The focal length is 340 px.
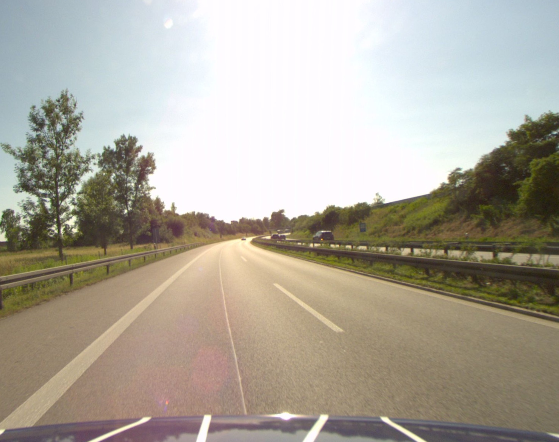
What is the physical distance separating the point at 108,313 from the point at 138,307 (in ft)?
2.67

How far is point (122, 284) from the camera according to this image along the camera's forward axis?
11836 millimetres

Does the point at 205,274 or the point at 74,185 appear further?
the point at 74,185

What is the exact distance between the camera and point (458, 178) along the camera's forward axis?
44.0 m

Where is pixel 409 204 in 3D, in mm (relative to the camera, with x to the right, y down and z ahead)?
(19728, -2347, 61872)

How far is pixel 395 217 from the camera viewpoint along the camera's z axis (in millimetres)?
58051

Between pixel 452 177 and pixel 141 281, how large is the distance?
4165cm

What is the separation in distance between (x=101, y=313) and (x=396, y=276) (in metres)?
9.86

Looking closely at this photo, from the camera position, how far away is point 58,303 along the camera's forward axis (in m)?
8.35

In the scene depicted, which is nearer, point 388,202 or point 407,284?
point 407,284

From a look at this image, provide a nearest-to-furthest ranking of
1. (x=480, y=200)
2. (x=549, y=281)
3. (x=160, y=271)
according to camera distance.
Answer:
(x=549, y=281)
(x=160, y=271)
(x=480, y=200)

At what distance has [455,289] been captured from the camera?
1020 centimetres

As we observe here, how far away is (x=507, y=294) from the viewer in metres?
9.10

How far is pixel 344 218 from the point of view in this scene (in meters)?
81.9

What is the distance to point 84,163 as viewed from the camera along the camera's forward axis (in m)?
22.8

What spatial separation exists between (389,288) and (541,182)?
25.2 metres

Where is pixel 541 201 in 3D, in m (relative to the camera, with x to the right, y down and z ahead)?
(19.39, -1.35, 31.71)

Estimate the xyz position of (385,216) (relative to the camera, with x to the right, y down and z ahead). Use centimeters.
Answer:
(1696, -50, 6449)

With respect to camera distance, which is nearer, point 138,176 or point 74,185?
point 74,185

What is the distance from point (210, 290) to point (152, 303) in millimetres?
2640

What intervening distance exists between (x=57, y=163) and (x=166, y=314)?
64.0ft

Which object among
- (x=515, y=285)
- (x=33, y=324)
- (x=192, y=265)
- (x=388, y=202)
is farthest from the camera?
(x=388, y=202)

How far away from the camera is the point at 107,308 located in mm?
7628
